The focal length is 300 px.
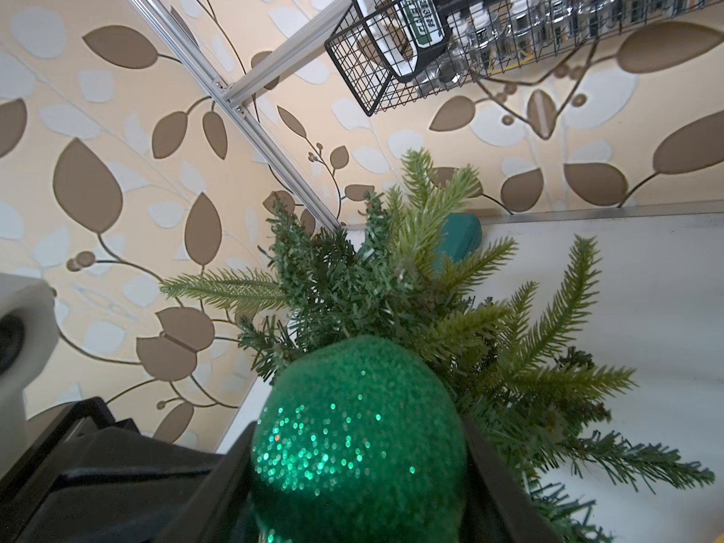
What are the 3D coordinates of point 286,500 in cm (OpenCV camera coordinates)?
(-1.7, 4.7, 6.7)

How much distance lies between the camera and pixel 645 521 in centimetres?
30.0

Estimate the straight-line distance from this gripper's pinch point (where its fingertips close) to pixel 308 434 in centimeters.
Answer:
3.2

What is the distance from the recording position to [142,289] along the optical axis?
0.598 m

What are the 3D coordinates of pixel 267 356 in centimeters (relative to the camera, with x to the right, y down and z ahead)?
(-5.8, 4.8, 18.3)

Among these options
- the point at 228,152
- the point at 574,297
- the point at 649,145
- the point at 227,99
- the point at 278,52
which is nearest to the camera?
the point at 574,297

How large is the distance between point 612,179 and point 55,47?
0.916 meters

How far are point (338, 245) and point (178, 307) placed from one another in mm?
617

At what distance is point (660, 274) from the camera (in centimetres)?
40.1

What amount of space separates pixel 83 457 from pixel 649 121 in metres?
0.600

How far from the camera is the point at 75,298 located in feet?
1.723

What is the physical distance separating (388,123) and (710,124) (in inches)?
16.62

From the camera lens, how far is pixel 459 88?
0.462m

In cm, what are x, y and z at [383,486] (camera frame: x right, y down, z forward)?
(0.4, 4.2, 6.4)

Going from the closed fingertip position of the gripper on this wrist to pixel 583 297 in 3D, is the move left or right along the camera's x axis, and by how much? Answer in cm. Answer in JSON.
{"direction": "right", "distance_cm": 14.1}

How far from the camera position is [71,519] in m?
0.104

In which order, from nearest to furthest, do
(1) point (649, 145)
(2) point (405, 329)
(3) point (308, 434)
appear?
(3) point (308, 434), (2) point (405, 329), (1) point (649, 145)

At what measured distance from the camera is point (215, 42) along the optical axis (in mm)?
586

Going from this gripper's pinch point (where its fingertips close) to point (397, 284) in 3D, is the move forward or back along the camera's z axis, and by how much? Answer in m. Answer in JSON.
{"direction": "forward", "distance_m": 0.046}

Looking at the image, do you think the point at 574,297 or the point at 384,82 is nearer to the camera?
the point at 574,297

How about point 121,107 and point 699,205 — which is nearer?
point 699,205

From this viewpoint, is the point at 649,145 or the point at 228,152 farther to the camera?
the point at 228,152

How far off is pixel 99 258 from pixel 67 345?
0.494 feet

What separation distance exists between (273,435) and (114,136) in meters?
0.705

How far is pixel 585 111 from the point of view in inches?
16.32

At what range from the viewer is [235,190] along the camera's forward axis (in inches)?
28.44

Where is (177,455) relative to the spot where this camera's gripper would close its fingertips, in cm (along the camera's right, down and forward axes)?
(-7.9, 2.7, 3.6)
